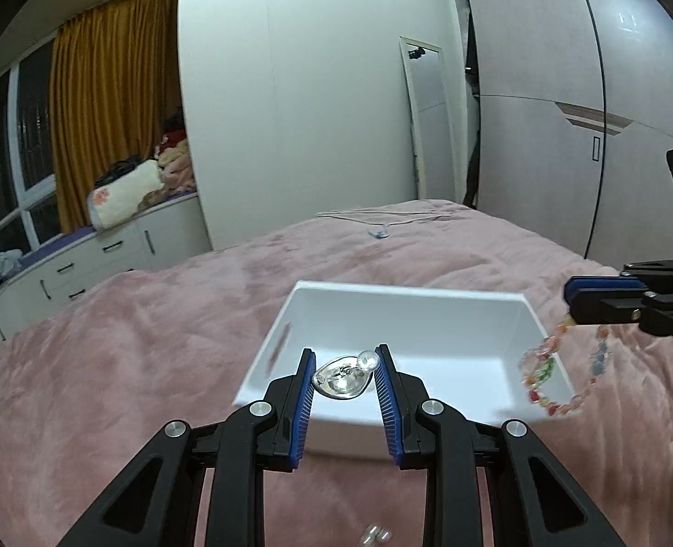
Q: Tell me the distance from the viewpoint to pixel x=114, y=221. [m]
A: 1.081 metres
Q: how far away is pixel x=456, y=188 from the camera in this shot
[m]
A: 1.826 metres
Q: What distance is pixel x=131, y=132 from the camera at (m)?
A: 1.311 metres
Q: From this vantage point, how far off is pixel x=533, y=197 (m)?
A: 1.419 metres
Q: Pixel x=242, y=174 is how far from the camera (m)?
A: 1.097 metres
